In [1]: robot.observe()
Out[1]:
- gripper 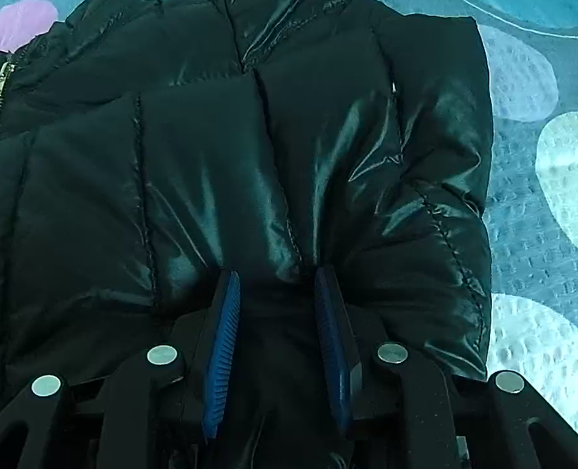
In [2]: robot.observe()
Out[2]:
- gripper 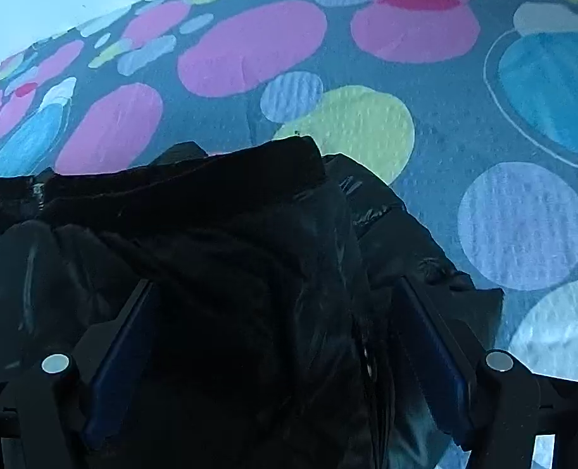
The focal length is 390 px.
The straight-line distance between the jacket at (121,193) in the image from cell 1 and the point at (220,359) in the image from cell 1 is 6.7 cm.
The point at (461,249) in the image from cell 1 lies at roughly 10.6 cm from the camera.
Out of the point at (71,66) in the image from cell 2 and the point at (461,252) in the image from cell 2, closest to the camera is the point at (461,252) in the image from cell 2.
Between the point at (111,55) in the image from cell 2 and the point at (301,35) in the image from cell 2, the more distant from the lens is the point at (111,55) in the image from cell 2.
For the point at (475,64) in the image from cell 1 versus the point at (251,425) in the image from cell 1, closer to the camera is the point at (251,425) in the image from cell 1.
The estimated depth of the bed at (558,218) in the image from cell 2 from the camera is 17.2 cm.
